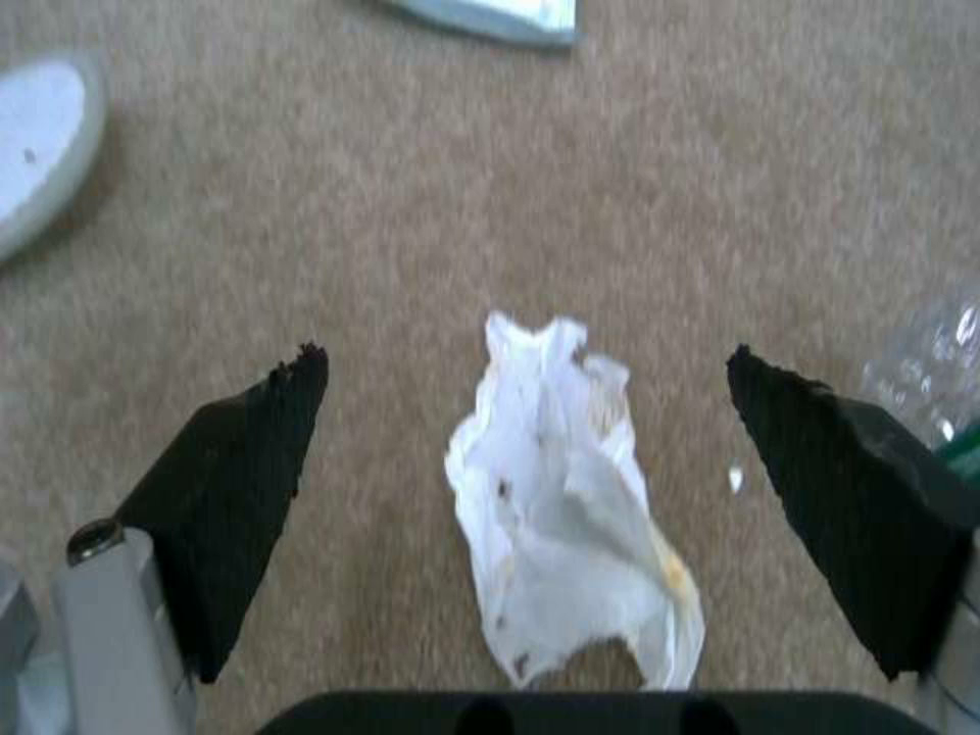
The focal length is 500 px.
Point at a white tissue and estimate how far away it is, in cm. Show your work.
Pixel: (573, 562)
Edge pixels: (463, 529), (645, 487)
Apparent size = sqrt((645 - 463)^2 + (529 - 487)^2) = 187 px
True size: about 6.5 cm
Distance = focal length * true size / apparent size = 500 * 6.5 / 187 = 17.4 cm
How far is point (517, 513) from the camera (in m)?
0.175
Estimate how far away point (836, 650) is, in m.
0.171
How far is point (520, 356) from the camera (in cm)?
20.4
